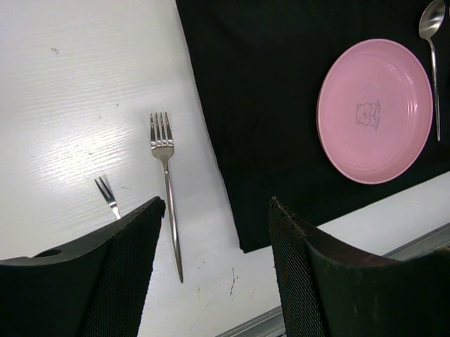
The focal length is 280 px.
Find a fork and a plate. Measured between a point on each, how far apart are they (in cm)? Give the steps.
Fork: pixel (162, 140), depth ~ 33.3 cm
Plate: pixel (375, 103), depth ~ 40.5 cm
Gap in the image plane ~ 30.5 cm
Depth gap = 40.5 - 33.3 = 7.2 cm
Straight-line distance = sqrt(gap in the image plane**2 + depth gap**2) = sqrt(30.5**2 + 7.2**2) = 31.3 cm
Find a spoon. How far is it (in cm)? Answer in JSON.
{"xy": [432, 19], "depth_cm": 40.0}
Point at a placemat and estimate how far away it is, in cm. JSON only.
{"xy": [263, 54], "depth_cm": 35.0}
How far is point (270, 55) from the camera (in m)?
0.353
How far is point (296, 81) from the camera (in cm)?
36.8
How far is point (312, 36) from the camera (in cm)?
36.5
